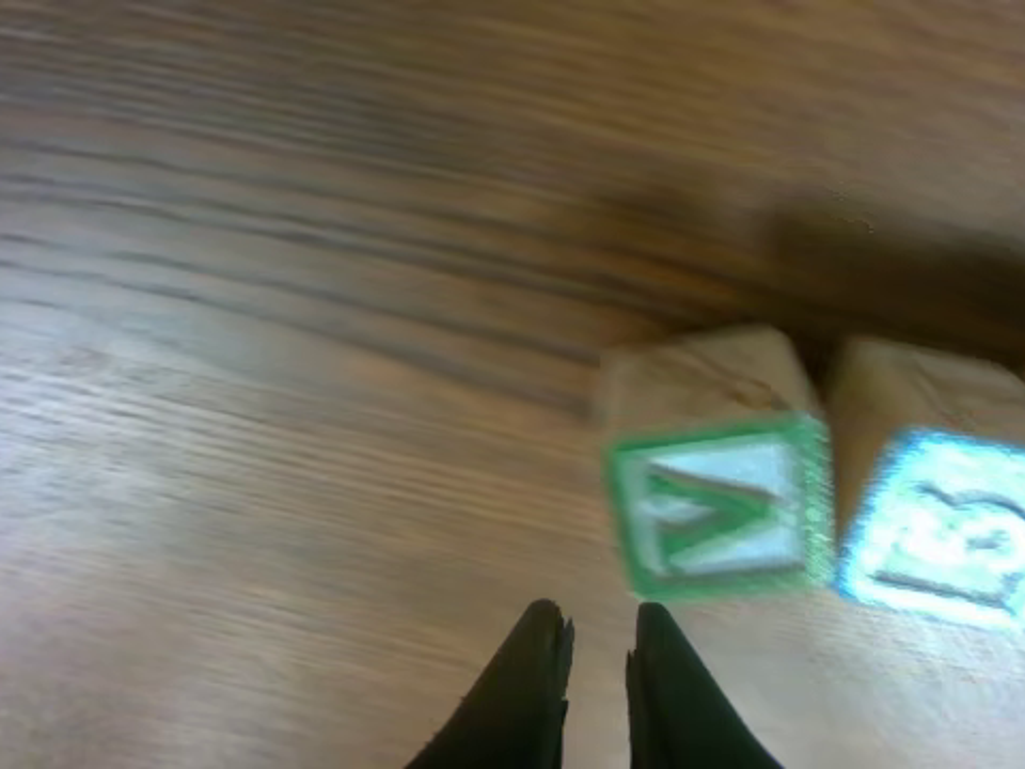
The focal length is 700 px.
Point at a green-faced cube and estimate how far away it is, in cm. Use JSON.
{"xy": [716, 460], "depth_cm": 9.1}
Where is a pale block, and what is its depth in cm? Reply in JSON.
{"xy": [976, 490], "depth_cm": 9.0}
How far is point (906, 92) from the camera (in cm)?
9.9
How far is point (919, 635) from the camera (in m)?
0.143
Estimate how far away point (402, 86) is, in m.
0.104
